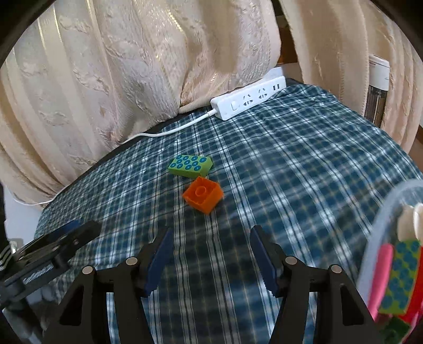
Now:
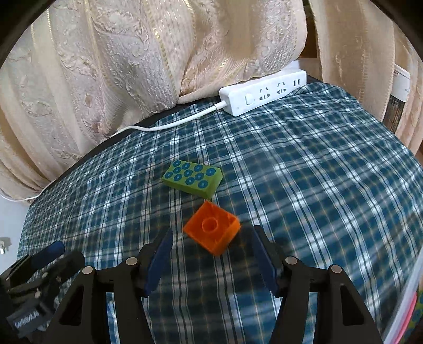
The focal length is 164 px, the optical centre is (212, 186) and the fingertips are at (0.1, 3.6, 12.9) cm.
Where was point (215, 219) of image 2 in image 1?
[204, 187]
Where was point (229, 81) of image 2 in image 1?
[218, 93]
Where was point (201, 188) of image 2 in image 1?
[196, 170]
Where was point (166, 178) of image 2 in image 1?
[171, 167]
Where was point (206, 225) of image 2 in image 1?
[198, 191]
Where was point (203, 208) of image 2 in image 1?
[197, 180]
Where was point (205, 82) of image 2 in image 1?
[200, 94]
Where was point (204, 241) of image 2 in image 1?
[197, 201]
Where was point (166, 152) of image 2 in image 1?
[171, 151]
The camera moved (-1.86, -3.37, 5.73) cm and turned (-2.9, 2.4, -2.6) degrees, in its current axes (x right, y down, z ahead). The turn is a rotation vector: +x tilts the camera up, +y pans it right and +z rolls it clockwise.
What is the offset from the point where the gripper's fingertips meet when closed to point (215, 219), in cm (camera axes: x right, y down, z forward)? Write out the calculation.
Match in image 1: (204, 187)
Lens distortion: small
Without the rotation = (204, 187) rotated by (2.9, -2.4, 2.6) degrees = (197, 178)
Shift in y = 178 - 219 = -41 px
Pixels from centre = 178 - 186 = -8 px
Depth = (focal length * move down - pixels from centre * move ahead) / shift = (164 * (-3.37) - (-8) * 5.73) / (-41) = (-552.68 - (-45.84)) / (-41) = -506.84 / (-41) = 12.4 cm
Right of the camera = (x - centre x) * depth / focal length = (215 - 212) * 12.4 / 164 = 0.2 cm
Down from the camera = (y - centre y) * depth / focal length = (219 - 186) * 12.4 / 164 = 2.5 cm
Offset = (right, down, depth) - fingertips = (0.2, 2.5, 12.4) - (0.1, 3.6, 12.9) = (0.1, -1.1, -0.5) cm
Between the fingers? maybe
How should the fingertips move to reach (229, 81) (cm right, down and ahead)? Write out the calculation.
Match in image 1: (218, 93)
Lens distortion: too large to triangulate
Depth by eye: about 21.3 cm
Right of the camera: about 2.6 cm
Down from the camera: about -16.0 cm
Offset = (right, down, depth) - fingertips = (2.6, -16.0, 21.3) - (0.1, 3.6, 12.9) = (2.5, -19.6, 8.4) cm
Between the fingers? no
